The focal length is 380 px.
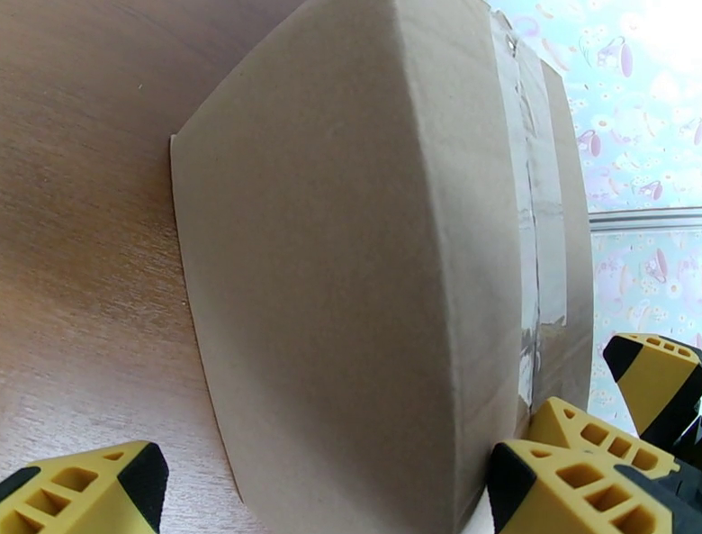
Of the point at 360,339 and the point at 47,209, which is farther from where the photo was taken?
the point at 47,209

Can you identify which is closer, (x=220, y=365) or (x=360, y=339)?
(x=360, y=339)

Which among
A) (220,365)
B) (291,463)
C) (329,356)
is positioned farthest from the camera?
(220,365)

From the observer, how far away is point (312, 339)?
105 millimetres

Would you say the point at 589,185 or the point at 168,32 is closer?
the point at 168,32

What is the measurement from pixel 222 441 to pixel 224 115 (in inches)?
6.85

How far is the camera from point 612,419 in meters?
0.52

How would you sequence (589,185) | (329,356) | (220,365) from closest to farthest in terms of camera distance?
(329,356) < (220,365) < (589,185)

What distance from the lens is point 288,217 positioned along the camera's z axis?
0.10 meters

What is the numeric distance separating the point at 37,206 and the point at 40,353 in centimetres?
7.3

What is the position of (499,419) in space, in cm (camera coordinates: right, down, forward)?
(4.0, 4.0, 8.9)

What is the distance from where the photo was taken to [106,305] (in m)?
0.16

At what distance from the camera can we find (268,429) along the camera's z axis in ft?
0.46

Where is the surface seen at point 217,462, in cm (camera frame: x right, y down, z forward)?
(-7.9, 11.7, 19.5)

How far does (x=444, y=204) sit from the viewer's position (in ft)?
0.23

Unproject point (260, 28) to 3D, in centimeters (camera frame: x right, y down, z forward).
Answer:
(-6.1, -16.8, 22.1)

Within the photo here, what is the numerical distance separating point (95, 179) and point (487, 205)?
0.18m

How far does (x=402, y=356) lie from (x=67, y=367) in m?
0.17

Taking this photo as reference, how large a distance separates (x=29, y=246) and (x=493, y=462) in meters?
0.21

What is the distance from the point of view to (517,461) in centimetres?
7.6

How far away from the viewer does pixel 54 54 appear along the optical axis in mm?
131

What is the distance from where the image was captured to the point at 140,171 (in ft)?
0.57

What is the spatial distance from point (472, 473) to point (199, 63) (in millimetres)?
242
